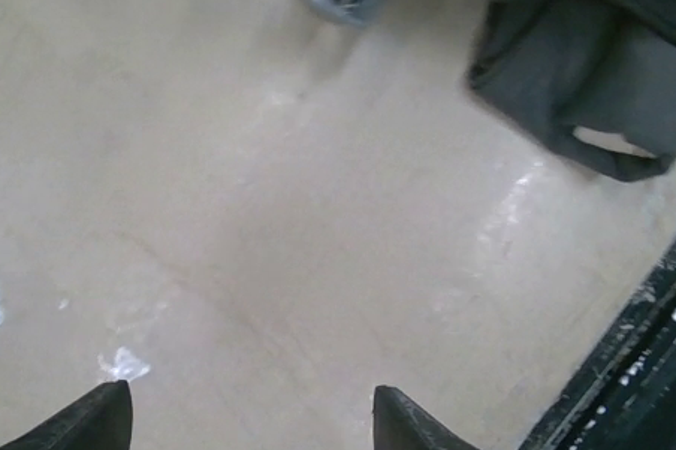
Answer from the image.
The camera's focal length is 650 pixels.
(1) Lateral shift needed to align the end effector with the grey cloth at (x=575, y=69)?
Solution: 13.6 centimeters to the right
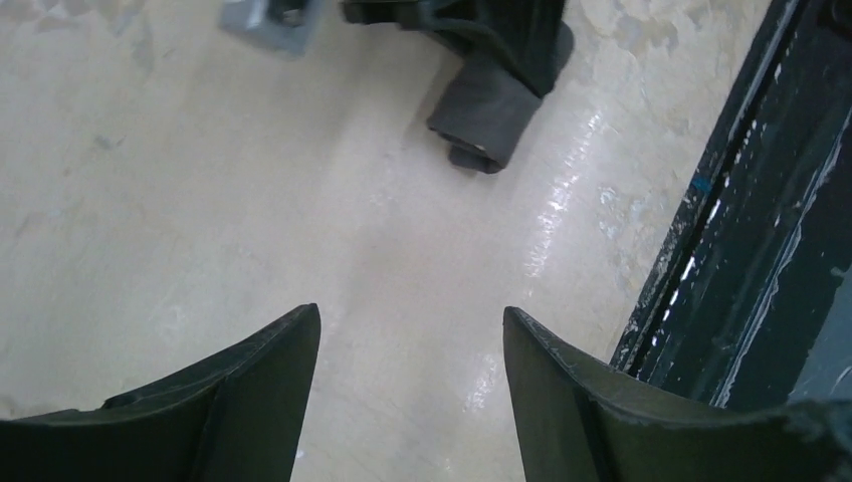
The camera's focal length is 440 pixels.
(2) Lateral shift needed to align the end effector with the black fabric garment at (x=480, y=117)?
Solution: 3.6 centimeters to the right
